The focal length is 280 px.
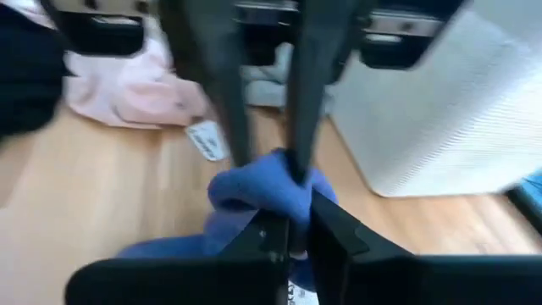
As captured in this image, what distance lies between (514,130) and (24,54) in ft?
1.504

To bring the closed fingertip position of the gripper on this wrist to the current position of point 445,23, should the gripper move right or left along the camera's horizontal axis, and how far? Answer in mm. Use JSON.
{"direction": "right", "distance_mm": 67}

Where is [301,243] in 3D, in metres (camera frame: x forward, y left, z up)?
(0.090, -0.008, -0.030)

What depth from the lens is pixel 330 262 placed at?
0.070 metres

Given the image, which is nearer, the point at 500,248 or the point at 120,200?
the point at 120,200

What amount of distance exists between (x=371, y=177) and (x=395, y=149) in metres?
0.051

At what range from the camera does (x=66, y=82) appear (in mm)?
255

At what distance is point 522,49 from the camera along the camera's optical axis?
0.182m

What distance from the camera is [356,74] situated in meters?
0.341

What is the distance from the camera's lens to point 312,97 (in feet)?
0.311

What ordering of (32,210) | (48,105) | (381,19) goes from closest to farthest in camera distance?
1. (381,19)
2. (32,210)
3. (48,105)

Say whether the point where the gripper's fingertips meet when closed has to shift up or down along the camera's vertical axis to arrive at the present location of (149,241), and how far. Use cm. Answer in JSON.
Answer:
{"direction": "down", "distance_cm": 4.6}

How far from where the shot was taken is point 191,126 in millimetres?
297

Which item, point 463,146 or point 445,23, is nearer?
point 445,23

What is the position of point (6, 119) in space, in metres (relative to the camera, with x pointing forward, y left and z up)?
(0.212, 0.211, 0.026)

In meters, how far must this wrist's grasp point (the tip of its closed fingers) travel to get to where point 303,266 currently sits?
0.025

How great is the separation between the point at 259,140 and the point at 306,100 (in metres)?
0.231

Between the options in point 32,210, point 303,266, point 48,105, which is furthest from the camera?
point 48,105

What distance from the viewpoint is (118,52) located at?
137 millimetres

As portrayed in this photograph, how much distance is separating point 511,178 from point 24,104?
562 mm

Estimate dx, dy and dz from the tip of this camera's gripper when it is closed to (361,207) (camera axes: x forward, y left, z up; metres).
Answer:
(0.196, -0.084, -0.042)

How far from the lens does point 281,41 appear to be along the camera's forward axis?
13.2 centimetres

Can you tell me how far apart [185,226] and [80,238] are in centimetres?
7.1

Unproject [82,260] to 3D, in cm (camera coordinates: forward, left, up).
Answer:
(18.3, 13.1, -7.3)

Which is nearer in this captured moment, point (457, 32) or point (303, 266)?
point (303, 266)

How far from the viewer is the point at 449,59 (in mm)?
227
